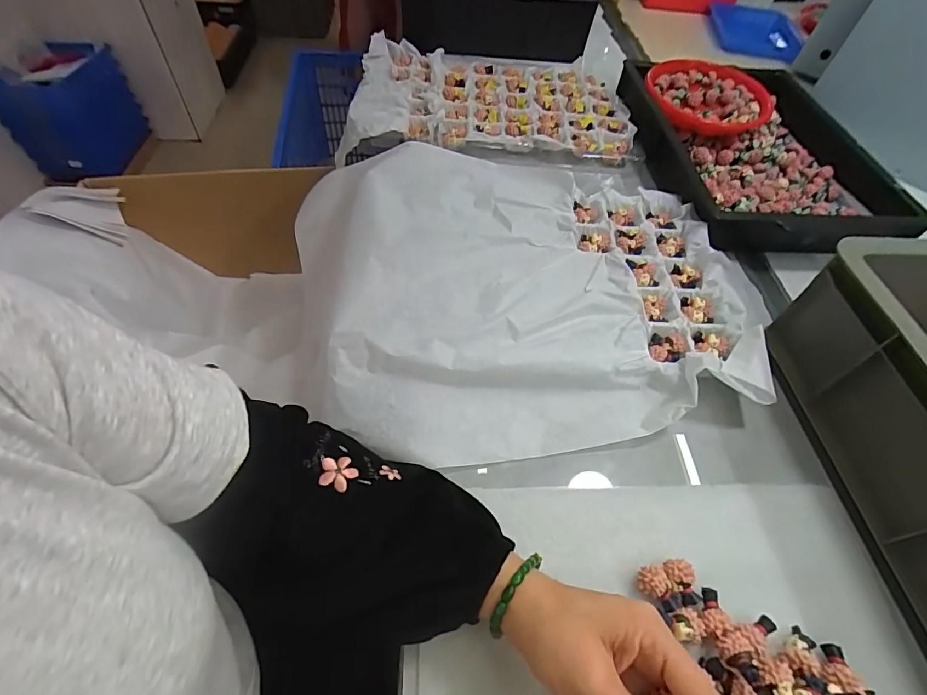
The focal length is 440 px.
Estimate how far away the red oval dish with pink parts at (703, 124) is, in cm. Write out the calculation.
Endpoints: (644, 84), (773, 111)
Physical size: about 20.2 cm
Apparent size = sqrt((773 - 644)^2 + (111 - 84)^2) = 132 px
Distance = focal length * physical size / apparent size = 440 * 20.2 / 132 = 67.3 cm
